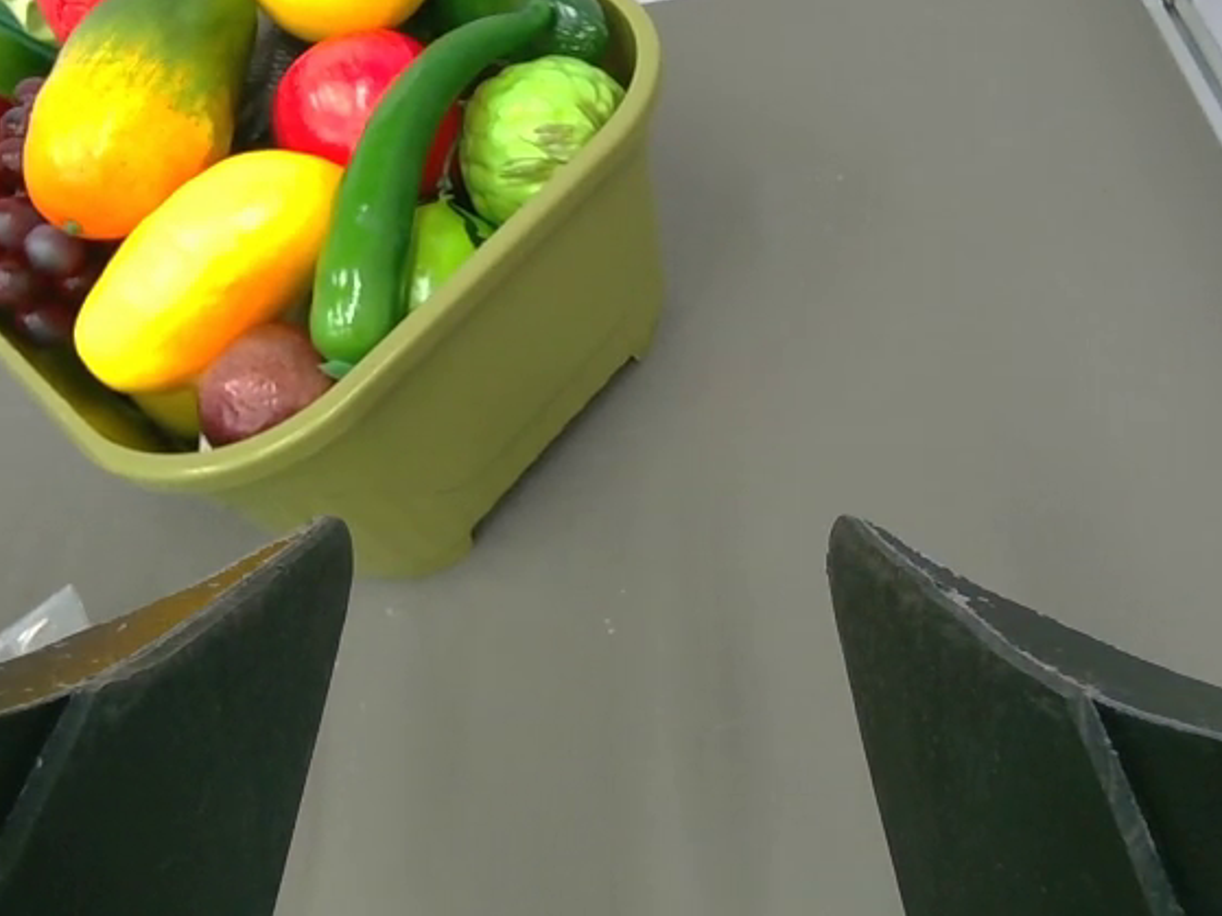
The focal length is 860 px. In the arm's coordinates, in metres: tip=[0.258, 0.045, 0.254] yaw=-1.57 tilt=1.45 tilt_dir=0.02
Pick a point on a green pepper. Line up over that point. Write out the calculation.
Green pepper: pixel (363, 261)
Going straight down, the gripper lands at: (715, 784)
Error right in the picture ≈ -0.092 m
Error up in the picture ≈ 0.137 m
Picture right, in the arm's axes = (cos(yaw), sin(yaw)) = (cos(-1.57), sin(-1.57)) = (0.001, -1.000)
Picture up, in the arm's axes = (-sin(yaw), cos(yaw)) = (1.000, 0.001)
Move = error right × picture right + error up × picture up = -0.092 × (0.001, -1.000) + 0.137 × (1.000, 0.001) = (0.137, 0.092) m
Goal = tip + move = (0.258, 0.045) + (0.137, 0.092) = (0.395, 0.137) m
Length of the move = √(0.137² + 0.092²) = 0.165 m
Lined up already (within 0.02 m)? 0.165 ≥ 0.02, so no
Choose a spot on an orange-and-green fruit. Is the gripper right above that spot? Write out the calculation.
Orange-and-green fruit: pixel (141, 92)
Going straight down, the gripper lands at: (715, 784)
Error right in the picture ≈ -0.170 m
Error up in the picture ≈ 0.197 m
Picture right, in the arm's axes = (cos(yaw), sin(yaw)) = (cos(-1.57), sin(-1.57)) = (0.001, -1.000)
Picture up, in the arm's axes = (-sin(yaw), cos(yaw)) = (1.000, 0.001)
Move = error right × picture right + error up × picture up = -0.170 × (0.001, -1.000) + 0.197 × (1.000, 0.001) = (0.197, 0.170) m
Goal = tip + move = (0.258, 0.045) + (0.197, 0.170) = (0.455, 0.215) m
Length of the move = √(0.197² + 0.170²) = 0.260 m
Lined up (within 0.02 m)? 0.260 ≥ 0.02, so no
